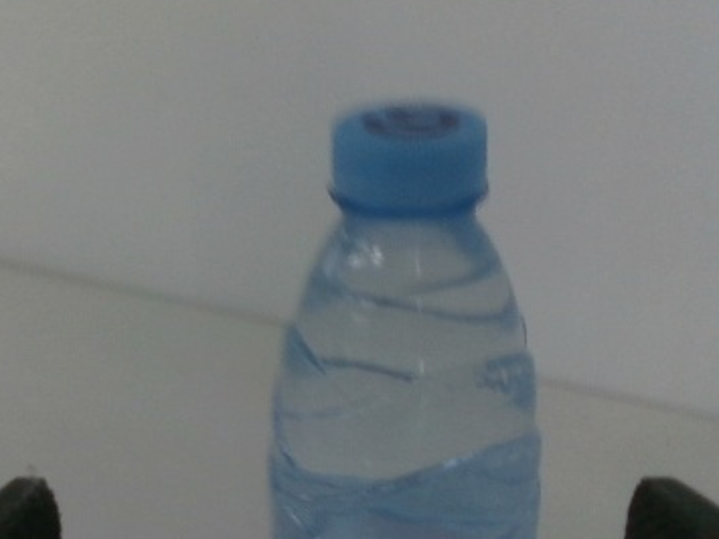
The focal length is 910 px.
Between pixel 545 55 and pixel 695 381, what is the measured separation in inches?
5.52

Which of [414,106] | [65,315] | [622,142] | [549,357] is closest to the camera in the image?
[622,142]

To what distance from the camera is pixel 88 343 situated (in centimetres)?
41.9

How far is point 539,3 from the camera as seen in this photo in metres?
0.333

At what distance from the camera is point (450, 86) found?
359 millimetres

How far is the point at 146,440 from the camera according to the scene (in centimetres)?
36.2

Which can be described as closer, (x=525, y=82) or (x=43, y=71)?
(x=525, y=82)

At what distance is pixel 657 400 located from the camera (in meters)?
0.381

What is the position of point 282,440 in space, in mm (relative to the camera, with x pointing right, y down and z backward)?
(-18, 40, -210)

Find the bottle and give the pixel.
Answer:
(406, 406)

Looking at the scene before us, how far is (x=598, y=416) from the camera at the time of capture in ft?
1.246

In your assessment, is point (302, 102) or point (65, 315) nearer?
point (302, 102)

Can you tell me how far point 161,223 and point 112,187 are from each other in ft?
0.103

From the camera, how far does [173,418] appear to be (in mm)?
374

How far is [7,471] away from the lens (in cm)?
34.2

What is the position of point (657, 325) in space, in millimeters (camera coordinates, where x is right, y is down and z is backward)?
(115, 22, -366)

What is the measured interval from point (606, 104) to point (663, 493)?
24.8 centimetres

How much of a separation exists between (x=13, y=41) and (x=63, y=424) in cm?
19.3
